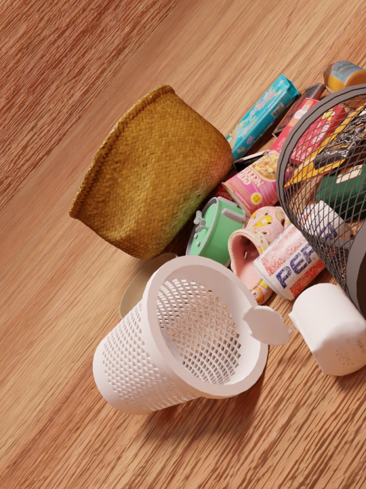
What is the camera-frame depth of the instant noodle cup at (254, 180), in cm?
109.0
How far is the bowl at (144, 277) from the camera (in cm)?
113.4
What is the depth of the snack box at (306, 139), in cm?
113.8
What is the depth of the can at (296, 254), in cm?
88.4
